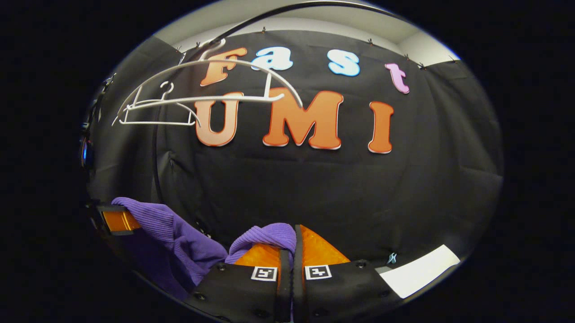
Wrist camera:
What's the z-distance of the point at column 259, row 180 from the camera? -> 69.2 cm
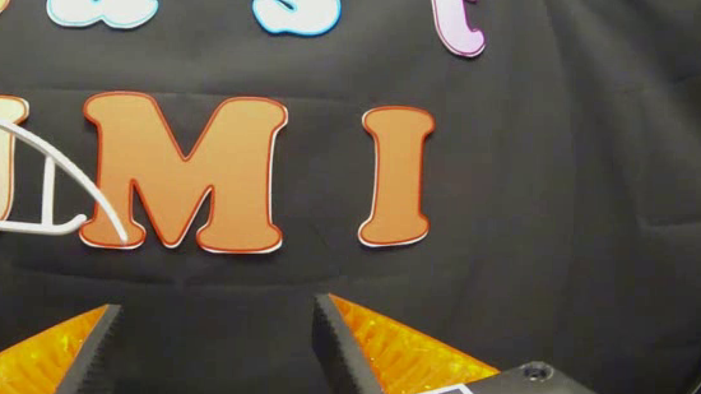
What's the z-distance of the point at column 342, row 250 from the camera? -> 77.8 cm
